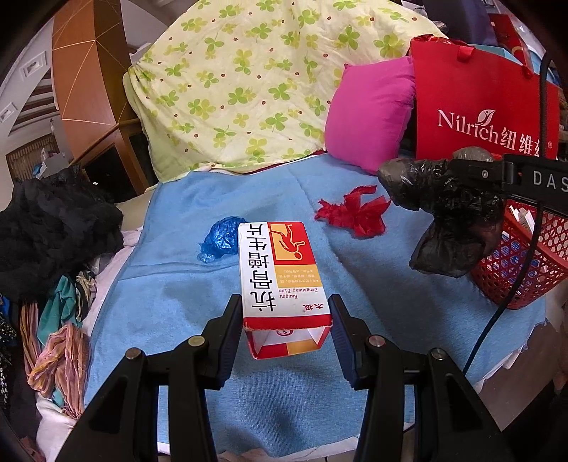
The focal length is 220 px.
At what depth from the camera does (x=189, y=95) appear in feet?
2.643

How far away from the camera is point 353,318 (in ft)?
0.301

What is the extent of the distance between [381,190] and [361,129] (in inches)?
7.05

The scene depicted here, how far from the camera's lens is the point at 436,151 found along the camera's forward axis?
32.5 cm

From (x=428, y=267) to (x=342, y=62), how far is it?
844mm

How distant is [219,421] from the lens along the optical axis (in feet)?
0.549

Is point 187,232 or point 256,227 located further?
point 187,232

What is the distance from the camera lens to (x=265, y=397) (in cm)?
18.1

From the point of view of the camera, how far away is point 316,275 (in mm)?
123

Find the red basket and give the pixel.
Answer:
(511, 269)

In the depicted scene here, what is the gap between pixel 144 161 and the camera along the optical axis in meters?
0.918

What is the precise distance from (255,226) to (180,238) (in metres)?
0.431

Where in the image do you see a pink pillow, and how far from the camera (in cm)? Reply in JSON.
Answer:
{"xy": [369, 113], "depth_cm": 44.7}

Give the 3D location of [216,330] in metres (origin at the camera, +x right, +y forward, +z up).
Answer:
(-0.028, 0.083, -0.036)

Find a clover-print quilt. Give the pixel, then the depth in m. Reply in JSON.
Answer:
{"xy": [248, 89], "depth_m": 0.838}

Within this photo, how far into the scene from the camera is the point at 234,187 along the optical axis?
0.691 meters

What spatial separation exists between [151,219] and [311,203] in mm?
526

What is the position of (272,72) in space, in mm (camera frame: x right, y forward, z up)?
(-52, 802, 817)

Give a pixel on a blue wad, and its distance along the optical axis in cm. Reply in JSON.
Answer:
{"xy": [220, 241], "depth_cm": 36.3}

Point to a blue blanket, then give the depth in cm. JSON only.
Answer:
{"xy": [178, 284], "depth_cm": 36.3}

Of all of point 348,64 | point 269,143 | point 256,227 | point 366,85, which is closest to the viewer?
point 256,227

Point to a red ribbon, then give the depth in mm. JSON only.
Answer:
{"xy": [355, 212], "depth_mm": 340}

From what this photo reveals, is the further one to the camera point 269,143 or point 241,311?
point 269,143
